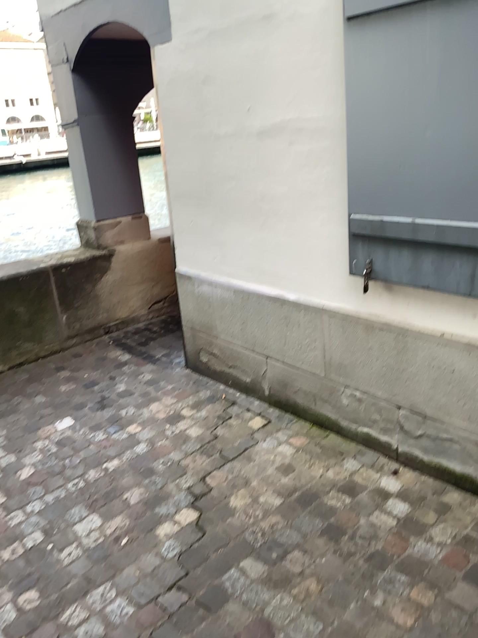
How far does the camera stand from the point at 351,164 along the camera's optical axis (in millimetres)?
2143

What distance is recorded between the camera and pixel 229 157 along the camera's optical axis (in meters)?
2.78

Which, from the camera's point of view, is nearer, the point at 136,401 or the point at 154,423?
the point at 154,423

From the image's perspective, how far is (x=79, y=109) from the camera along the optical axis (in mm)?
3951

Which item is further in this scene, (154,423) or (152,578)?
(154,423)

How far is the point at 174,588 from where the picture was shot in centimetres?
186

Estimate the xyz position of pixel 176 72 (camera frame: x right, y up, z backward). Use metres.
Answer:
(-0.34, 1.34, -2.95)

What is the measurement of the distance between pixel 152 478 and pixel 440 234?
1.65 metres

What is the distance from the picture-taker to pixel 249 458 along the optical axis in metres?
2.54

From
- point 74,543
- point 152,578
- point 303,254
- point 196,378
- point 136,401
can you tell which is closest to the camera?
point 152,578

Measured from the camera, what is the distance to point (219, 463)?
253 centimetres

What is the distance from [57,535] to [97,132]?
9.79ft

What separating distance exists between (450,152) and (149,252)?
10.1 feet

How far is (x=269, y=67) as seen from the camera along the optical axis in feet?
7.86

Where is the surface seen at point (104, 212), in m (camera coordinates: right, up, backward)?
(-1.08, 0.81, -4.29)

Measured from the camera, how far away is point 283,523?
211 centimetres

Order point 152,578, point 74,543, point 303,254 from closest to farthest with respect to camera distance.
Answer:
point 152,578
point 74,543
point 303,254

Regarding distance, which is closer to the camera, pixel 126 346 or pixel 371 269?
pixel 371 269

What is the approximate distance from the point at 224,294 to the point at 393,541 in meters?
1.63

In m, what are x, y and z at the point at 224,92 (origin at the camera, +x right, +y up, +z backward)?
(-0.07, 1.11, -2.68)

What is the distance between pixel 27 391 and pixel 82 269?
3.46ft

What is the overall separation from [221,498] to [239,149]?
169cm

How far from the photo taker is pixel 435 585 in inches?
68.5
